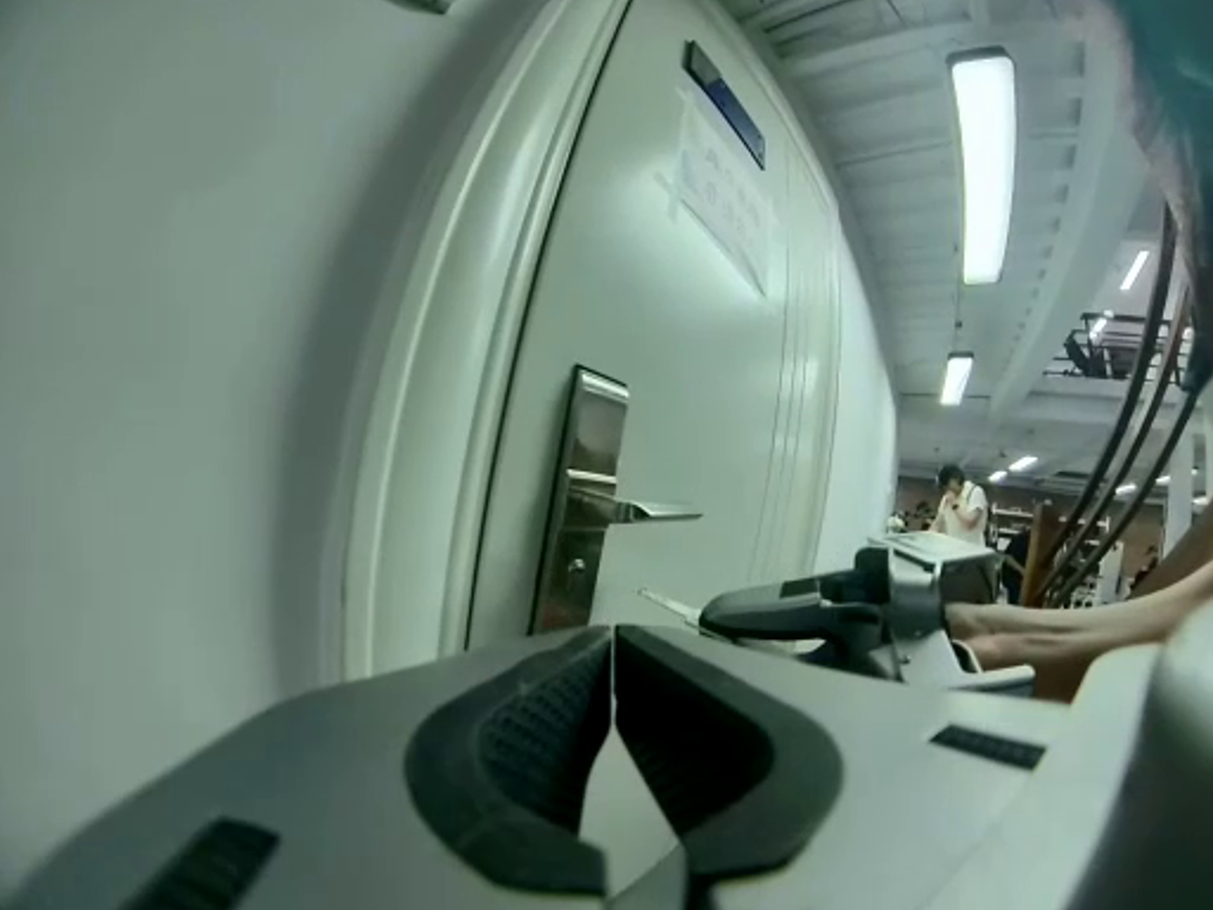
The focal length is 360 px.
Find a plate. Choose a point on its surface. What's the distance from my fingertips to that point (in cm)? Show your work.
Where the fingertips would meet: pixel (633, 618), depth ≈ 11.0 cm
Plate: pixel (588, 496), depth ≈ 34.4 cm
Ahead = object depth − fingertip depth = 34.4 − 11.0 = 23.4 cm
Right of the fingertips ≈ -2.8 cm
Down from the fingertips ≈ -1.3 cm
Total distance = √(ahead² + right² + down²) = √(23.4² + (-2.8)² + (-1.3)²) = 23.6 cm
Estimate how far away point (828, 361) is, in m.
0.94
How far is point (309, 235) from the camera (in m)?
0.17
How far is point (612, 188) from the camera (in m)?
0.34
